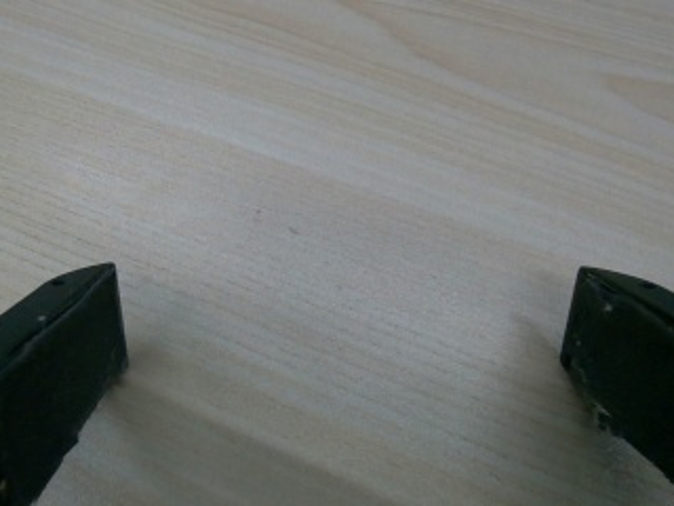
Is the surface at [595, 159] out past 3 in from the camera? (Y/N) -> Y
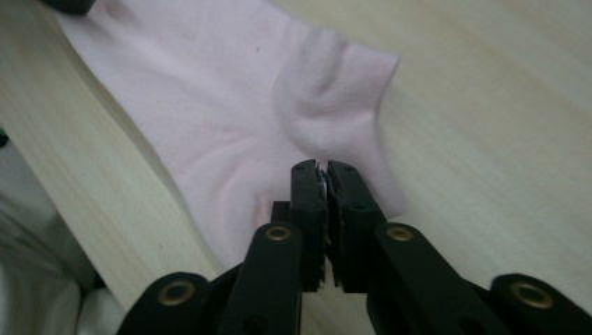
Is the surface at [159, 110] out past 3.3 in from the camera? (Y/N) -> Y
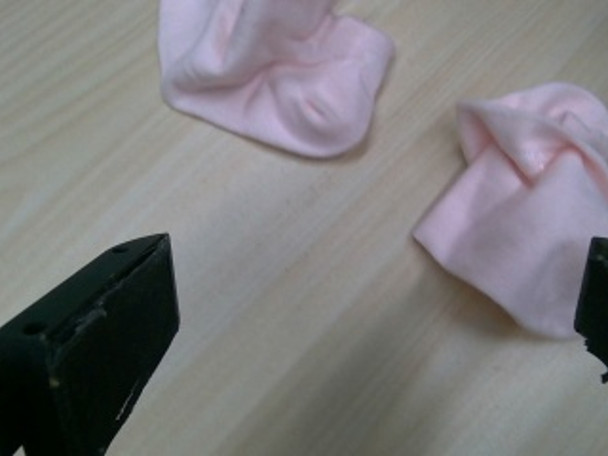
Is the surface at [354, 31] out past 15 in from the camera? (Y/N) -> N
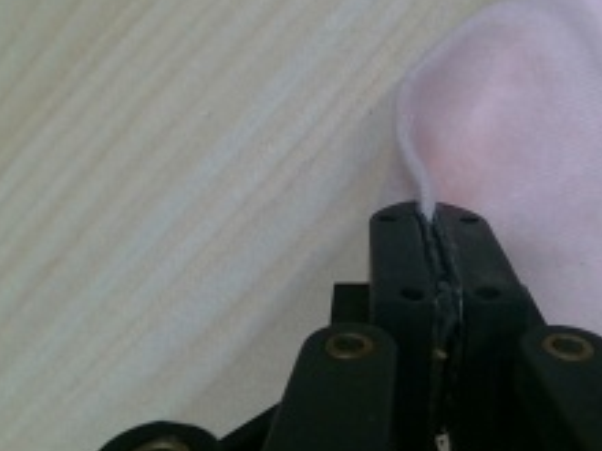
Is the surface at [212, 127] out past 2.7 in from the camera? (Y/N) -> Y
